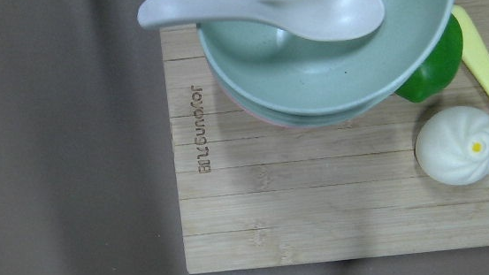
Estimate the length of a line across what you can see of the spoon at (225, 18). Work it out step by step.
Actual span ~ 14.7 cm
Edges: (139, 23), (384, 10)
Span in pixels = sqrt((384 - 139)**2 + (23 - 10)**2) = 245 px
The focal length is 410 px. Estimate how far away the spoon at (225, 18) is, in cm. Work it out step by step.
Depth = focal length * actual span / span in pixels = 410 * 14.7 / 245 = 24.6 cm
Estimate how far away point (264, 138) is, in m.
0.330
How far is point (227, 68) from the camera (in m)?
0.239
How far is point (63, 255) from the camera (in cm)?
36.0
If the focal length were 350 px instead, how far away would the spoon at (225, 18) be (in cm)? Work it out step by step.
Depth = focal length * actual span / span in pixels = 350 * 14.7 / 245 = 21.0 cm
